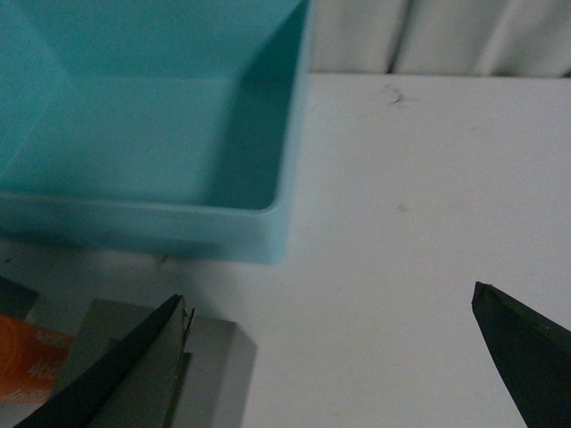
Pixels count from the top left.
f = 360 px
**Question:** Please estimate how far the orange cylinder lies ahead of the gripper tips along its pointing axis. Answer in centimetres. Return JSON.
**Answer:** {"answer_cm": 6.3}

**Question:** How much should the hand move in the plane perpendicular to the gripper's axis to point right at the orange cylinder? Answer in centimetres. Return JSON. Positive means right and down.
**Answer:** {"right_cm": -15.6, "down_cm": 10.2}

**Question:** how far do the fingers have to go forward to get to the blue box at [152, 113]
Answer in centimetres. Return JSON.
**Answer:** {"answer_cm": 31.9}

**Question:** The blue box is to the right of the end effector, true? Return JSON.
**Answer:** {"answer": false}

